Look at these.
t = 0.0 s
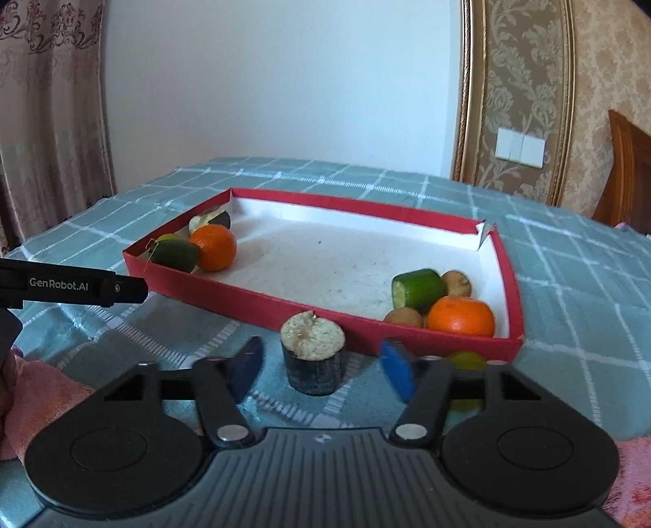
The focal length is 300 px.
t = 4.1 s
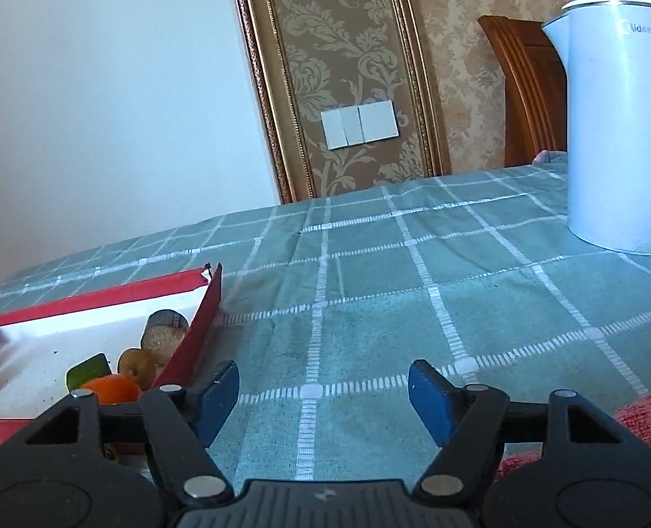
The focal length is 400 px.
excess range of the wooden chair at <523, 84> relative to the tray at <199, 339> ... 603 mm
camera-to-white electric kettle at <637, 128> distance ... 248 mm
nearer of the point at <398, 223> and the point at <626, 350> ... the point at <626, 350>
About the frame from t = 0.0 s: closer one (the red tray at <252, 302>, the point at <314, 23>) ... the red tray at <252, 302>
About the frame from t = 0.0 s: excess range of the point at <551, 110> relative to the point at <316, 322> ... 450 mm
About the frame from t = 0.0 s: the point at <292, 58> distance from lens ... 736 mm
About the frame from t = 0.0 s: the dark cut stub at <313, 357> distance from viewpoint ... 148 mm
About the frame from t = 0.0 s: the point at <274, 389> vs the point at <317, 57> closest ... the point at <274, 389>
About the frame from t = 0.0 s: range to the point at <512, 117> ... 657 mm
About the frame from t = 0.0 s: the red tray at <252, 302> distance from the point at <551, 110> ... 980 mm
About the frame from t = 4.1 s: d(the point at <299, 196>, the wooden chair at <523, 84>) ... 644 mm
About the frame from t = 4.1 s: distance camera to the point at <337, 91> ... 848 mm
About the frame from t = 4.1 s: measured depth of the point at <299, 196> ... 888 mm
